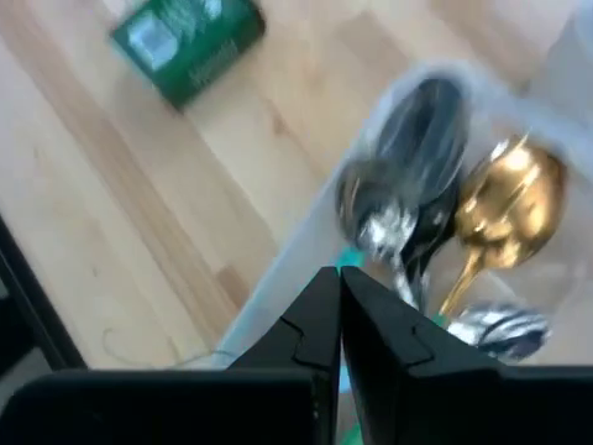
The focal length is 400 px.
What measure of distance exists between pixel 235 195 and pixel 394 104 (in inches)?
4.84

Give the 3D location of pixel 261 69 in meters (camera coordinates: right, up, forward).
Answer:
(-0.023, 0.098, 0.259)

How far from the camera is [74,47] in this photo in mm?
281

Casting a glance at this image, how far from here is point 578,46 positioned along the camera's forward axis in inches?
7.07

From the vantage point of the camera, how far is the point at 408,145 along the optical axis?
0.508ft

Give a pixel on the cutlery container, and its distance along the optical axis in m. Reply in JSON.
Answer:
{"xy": [300, 270], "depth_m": 0.238}

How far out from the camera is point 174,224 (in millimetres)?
254

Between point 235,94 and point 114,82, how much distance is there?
86 mm

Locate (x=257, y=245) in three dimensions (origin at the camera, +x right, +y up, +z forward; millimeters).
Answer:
(-23, -14, 244)

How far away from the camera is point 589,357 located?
0.208 meters

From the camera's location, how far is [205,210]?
0.827 ft

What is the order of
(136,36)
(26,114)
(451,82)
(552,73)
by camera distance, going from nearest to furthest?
(451,82), (552,73), (136,36), (26,114)

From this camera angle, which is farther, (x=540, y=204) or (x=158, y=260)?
(x=158, y=260)

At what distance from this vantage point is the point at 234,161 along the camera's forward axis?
0.832 feet

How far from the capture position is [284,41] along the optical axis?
0.259 metres

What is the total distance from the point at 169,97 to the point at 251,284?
0.122 metres

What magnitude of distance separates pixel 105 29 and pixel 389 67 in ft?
0.645

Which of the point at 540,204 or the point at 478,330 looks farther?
the point at 478,330
